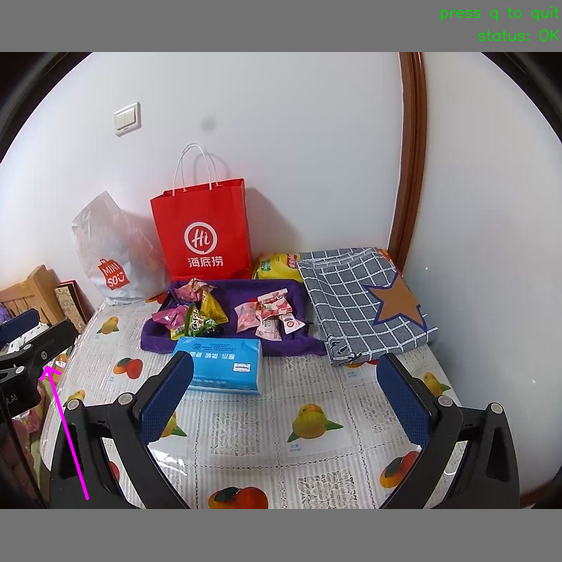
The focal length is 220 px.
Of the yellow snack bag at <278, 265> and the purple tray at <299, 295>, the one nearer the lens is the purple tray.
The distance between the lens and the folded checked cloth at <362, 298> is 495 millimeters.
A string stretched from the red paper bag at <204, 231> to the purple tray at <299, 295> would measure 266 millimeters.
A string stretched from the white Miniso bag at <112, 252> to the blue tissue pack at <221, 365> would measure 395 millimeters.
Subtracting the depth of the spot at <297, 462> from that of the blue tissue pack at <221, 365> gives 79 millimeters.
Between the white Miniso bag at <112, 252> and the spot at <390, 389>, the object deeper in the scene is the white Miniso bag at <112, 252>.
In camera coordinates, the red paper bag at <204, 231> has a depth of 467 millimeters.
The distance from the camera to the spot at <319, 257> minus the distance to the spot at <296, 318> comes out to 155 millimeters.
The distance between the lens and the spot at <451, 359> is 423 millimeters.
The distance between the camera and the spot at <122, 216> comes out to 412 millimeters.
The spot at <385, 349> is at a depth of 372 millimeters.
